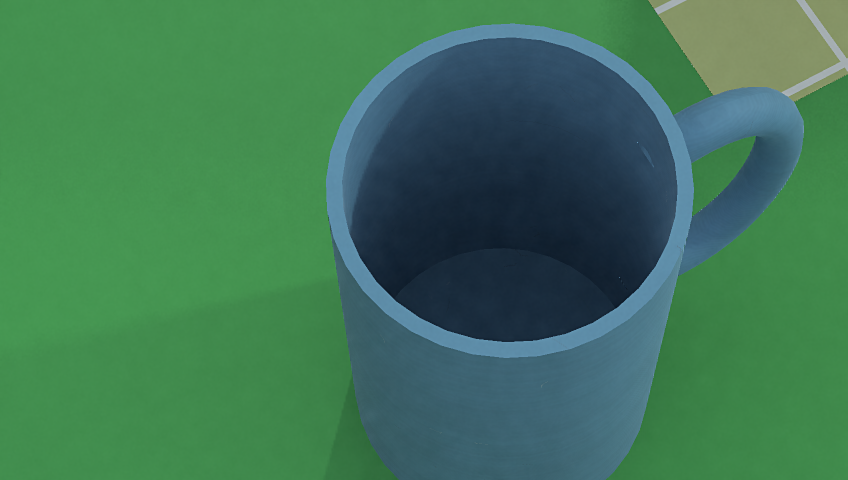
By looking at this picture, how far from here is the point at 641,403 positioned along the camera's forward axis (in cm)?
44.9

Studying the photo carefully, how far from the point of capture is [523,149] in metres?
0.443

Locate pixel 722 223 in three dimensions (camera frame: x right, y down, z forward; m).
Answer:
(0.066, -0.004, 0.461)

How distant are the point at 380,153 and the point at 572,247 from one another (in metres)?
0.080

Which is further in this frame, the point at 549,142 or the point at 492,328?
the point at 492,328

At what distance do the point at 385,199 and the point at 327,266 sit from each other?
2.48 inches

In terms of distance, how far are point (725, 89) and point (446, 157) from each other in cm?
10.1

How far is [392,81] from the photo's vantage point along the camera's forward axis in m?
0.396

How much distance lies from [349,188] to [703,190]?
0.130 meters

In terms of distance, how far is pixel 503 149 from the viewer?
0.444 metres

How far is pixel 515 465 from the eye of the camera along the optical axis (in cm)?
43.3

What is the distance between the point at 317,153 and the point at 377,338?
121 millimetres

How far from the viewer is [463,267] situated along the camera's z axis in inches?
19.34

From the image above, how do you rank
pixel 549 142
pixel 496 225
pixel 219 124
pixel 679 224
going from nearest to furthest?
1. pixel 679 224
2. pixel 549 142
3. pixel 496 225
4. pixel 219 124

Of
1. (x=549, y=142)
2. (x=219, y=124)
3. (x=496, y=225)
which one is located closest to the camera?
(x=549, y=142)

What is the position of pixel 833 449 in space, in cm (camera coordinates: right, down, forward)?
(9.3, 4.8, 47.6)

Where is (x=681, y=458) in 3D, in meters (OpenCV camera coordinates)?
(0.059, 0.050, 0.476)

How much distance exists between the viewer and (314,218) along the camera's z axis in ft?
1.645

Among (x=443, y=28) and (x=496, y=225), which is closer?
(x=496, y=225)

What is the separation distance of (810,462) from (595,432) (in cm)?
7.0

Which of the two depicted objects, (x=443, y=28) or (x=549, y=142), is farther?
(x=443, y=28)

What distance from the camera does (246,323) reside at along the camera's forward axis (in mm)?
491

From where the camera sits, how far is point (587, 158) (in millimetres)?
435
